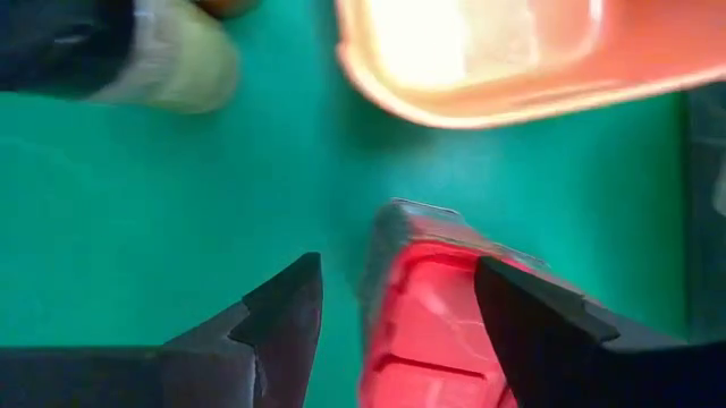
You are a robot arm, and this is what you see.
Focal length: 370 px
Question: Is the cube near (437, 306) in front of the spot at (550, 389), as seen from the camera?
Answer: no

Question: How long would a straight line from the cube near (437, 306) to the spot at (550, 389) be, in cm? Just the number.
Answer: 4.3

Question: How far would I have to move to get from the spot at (708, 143) to the spot at (69, 278) in a straight line, in cm? Just the number.
Answer: 34.9

Question: For this image, determine the depth of the spot at (518, 385). Use cm. Just the number.
Answer: 8.1

Question: Estimate depth: the spot at (69, 278). Use cm. Just the number.
Answer: 20.7

